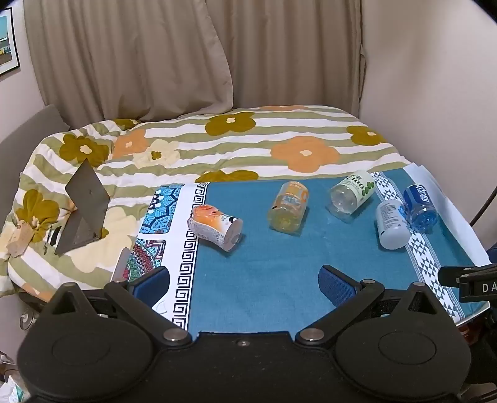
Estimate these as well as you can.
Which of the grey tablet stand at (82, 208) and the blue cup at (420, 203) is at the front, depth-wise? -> The blue cup
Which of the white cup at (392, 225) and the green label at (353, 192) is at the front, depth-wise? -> The white cup
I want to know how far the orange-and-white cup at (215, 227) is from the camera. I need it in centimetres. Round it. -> 37 cm
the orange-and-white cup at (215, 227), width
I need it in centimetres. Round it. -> 5 cm
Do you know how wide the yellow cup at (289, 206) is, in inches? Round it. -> 2 in
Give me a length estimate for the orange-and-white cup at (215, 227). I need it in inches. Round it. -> 4 in
